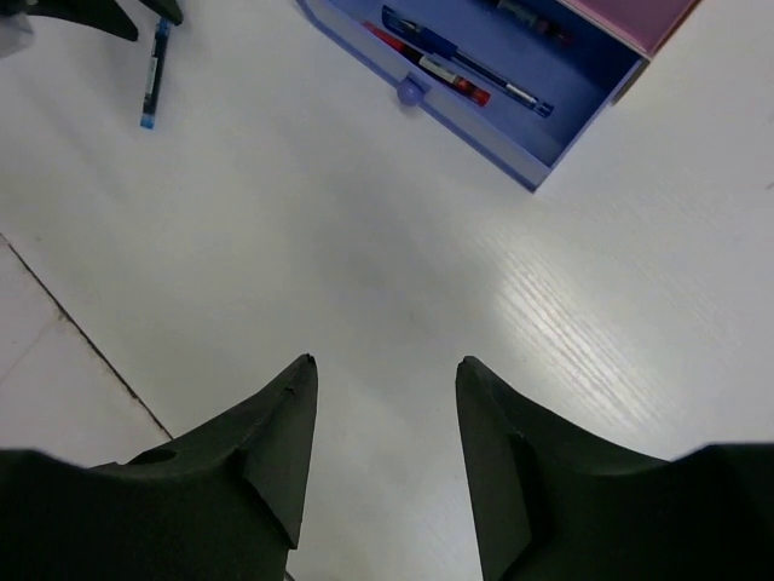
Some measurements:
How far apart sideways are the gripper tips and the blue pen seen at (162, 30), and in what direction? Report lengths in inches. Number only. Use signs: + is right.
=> -7.4
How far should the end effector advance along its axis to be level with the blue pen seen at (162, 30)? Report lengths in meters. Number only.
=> 0.344
